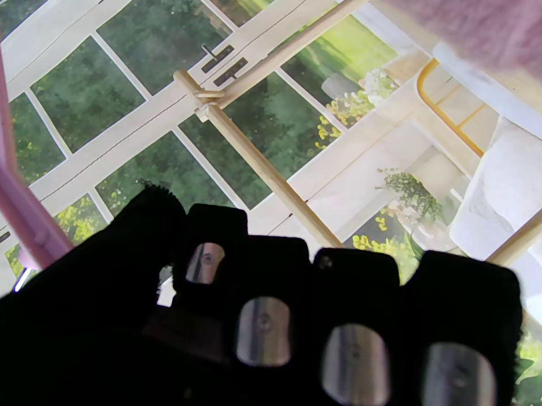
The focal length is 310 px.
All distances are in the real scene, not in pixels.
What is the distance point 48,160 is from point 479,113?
30.43 inches

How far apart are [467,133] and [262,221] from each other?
0.38 m

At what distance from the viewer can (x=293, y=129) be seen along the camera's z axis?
1.785 feet

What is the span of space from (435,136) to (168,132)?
0.46m

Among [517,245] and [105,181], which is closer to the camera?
[517,245]

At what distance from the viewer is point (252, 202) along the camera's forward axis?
521mm

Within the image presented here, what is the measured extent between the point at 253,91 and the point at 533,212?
49.6 centimetres

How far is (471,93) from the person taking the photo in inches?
21.54

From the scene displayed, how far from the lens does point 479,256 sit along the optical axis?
504mm

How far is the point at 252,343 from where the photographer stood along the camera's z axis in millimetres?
61

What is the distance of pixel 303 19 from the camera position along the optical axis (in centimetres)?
59.4

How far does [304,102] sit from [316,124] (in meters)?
0.05

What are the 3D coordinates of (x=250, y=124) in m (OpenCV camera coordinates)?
(-0.036, -0.139, 0.545)

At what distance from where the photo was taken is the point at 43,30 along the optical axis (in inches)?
23.92

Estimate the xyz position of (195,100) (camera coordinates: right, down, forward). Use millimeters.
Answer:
(-75, -101, 299)

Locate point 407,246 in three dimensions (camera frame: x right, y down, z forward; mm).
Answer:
(213, 69, 503)

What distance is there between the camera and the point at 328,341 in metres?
0.06

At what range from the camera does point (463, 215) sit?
51.7cm

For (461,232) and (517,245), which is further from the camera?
(461,232)

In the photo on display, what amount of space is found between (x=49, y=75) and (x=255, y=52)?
418mm
